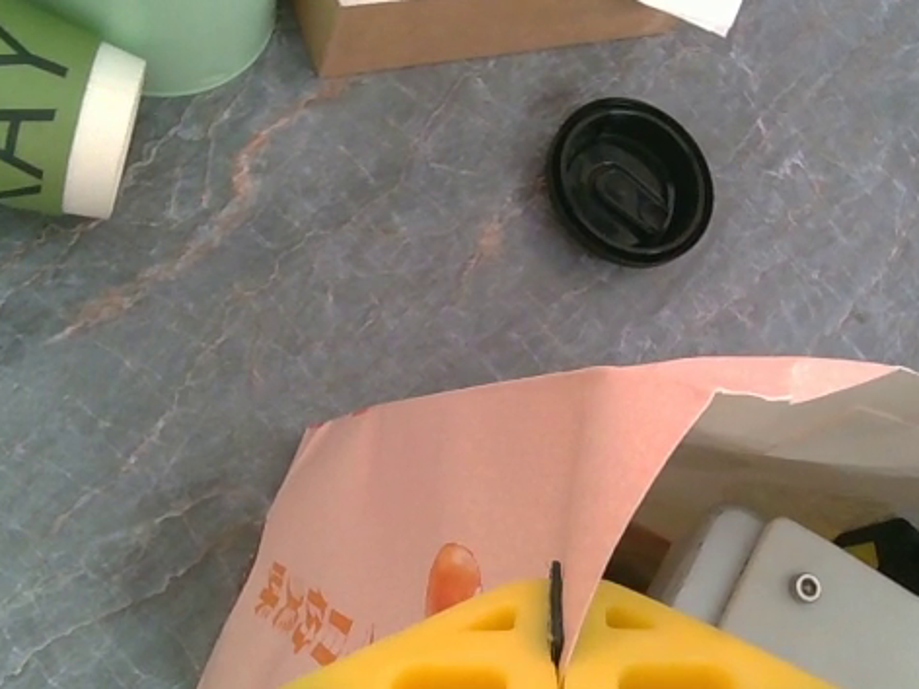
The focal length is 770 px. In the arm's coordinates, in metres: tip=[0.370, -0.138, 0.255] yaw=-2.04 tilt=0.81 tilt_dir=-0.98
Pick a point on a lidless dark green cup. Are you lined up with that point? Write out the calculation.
Lidless dark green cup: at (37, 100)
Going straight down, the gripper lands at: (292, 552)
Offset right in the picture ≈ -0.095 m
Offset up in the picture ≈ 0.143 m
Picture right, in the arm's axes = (cos(yaw), sin(yaw)) = (cos(-2.04), sin(-2.04)) = (-0.452, -0.892)
Picture up, in the arm's axes = (-sin(yaw), cos(yaw)) = (0.892, -0.452)
Move = offset right × picture right + offset up × picture up = -0.095 × (-0.452, -0.892) + 0.143 × (0.892, -0.452) = (0.170, 0.020) m
Target = tip + move = (0.370, -0.138) + (0.170, 0.020) = (0.540, -0.118) m
Distance to move = √(0.170² + 0.020²) = 0.171 m
Lined up (within 0.02 m)? 0.171 ≥ 0.02, so no
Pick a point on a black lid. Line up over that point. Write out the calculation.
Black lid: at (629, 183)
Going straight down, the gripper lands at: (292, 552)
Offset right in the picture ≈ 0.158 m
Offset up in the picture ≈ 0.183 m
Picture right, in the arm's axes = (cos(yaw), sin(yaw)) = (cos(-2.04), sin(-2.04)) = (-0.452, -0.892)
Picture up, in the arm's axes = (-sin(yaw), cos(yaw)) = (0.892, -0.452)
Move = offset right × picture right + offset up × picture up = 0.158 × (-0.452, -0.892) + 0.183 × (0.892, -0.452) = (0.092, -0.224) m
Target = tip + move = (0.370, -0.138) + (0.092, -0.224) = (0.462, -0.362) m
Distance to move = √(0.092² + (-0.224)²) = 0.242 m
Lined up to begin with (within 0.02 m)? 0.242 ≥ 0.02, so no
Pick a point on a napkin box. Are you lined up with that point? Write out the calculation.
Napkin box: at (495, 4)
Going straight down, the gripper lands at: (292, 552)
Offset right in the picture ≈ 0.066 m
Offset up in the picture ≈ 0.237 m
Picture right, in the arm's axes = (cos(yaw), sin(yaw)) = (cos(-2.04), sin(-2.04)) = (-0.452, -0.892)
Picture up, in the arm's axes = (-sin(yaw), cos(yaw)) = (0.892, -0.452)
Move = offset right × picture right + offset up × picture up = 0.066 × (-0.452, -0.892) + 0.237 × (0.892, -0.452) = (0.182, -0.166) m
Target = tip + move = (0.370, -0.138) + (0.182, -0.166) = (0.552, -0.304) m
Distance to move = √(0.182² + (-0.166)²) = 0.246 m
Lined up (within 0.02 m)? 0.246 ≥ 0.02, so no
